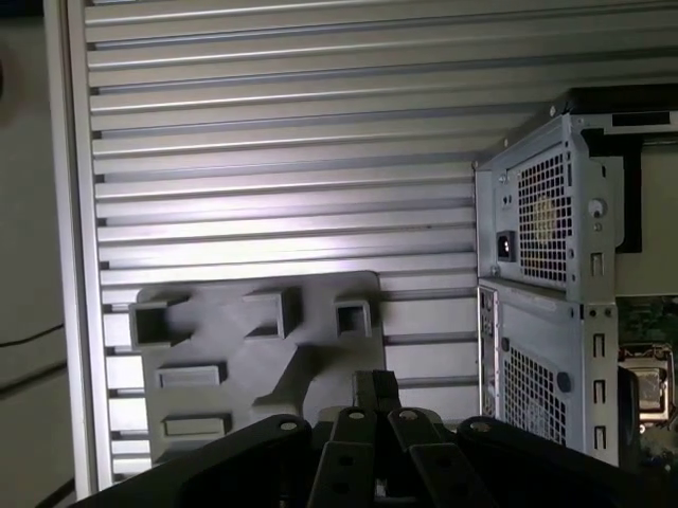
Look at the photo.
The estimated depth of the surface at (123,28) from the camera is 37.3 cm.
The distance between the camera and the surface at (20,48) comes out to 118.5 cm.
The surface at (176,250) appears at a camera distance of 37.7 cm.
The camera sees the surface at (228,217) at a depth of 37.3 cm.
Looking through the camera, the surface at (315,48) is about 36.3 cm away.
From where the picture was taken, the surface at (542,32) is about 35.1 cm away.
The camera sees the surface at (186,158) at a depth of 37.3 cm.
